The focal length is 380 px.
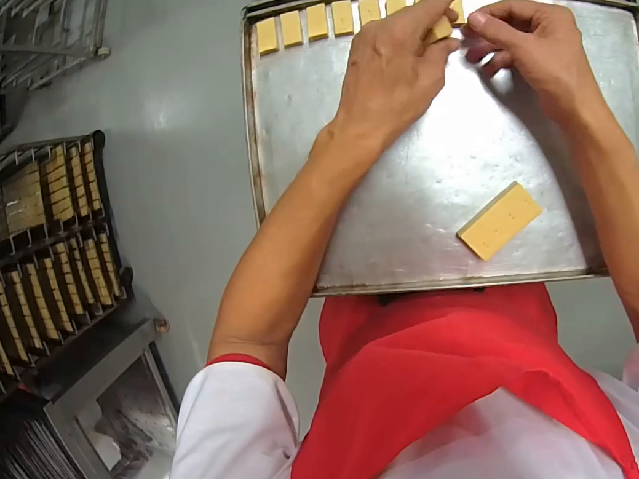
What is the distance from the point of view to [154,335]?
1.618 metres

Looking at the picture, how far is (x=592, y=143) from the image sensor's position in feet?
0.777

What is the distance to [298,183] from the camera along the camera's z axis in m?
0.317

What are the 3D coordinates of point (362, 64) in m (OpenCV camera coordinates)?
(0.027, -0.133, 0.266)

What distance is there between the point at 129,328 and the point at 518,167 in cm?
163.6

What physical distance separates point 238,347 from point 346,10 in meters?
0.338

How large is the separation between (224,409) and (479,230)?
0.278 m

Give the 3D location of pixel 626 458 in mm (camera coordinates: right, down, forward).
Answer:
(191, 144, 154)

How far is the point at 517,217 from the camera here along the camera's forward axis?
1.082ft

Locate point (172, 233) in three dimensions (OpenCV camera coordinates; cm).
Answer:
(-65.1, -3.5, 157.1)

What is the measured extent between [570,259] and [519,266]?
0.060 metres

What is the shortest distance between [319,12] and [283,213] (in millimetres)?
214

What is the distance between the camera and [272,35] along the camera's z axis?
358 millimetres

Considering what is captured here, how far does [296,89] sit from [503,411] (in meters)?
0.354

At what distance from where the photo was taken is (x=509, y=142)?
33.3 cm

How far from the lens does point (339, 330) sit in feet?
1.726

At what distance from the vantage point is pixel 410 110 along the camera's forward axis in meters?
0.272

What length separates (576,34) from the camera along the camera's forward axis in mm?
223
